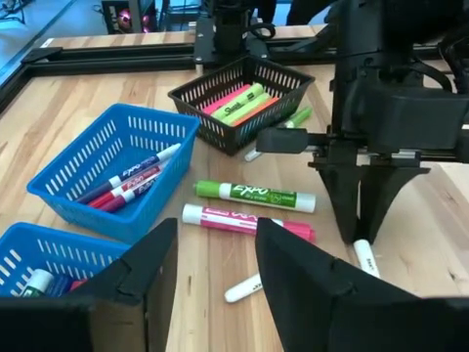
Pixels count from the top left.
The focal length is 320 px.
For the fingertips, which is closer: the black basket at column 283, row 82 or the white marker at column 249, row 286?
The closer one is the white marker.

gripper has to go left to reach the red marker at column 102, row 199?
yes

The pink marker at column 212, row 218 — how far ahead of the fingertips along the approach axis, in inches?
6.7 inches forward.

How far ahead of the fingertips, along the gripper's axis, is the red marker at column 102, row 199, in inches?
8.0 inches more.

Is the pink marker at column 212, row 218 on the gripper's line, within 2 inches?
no

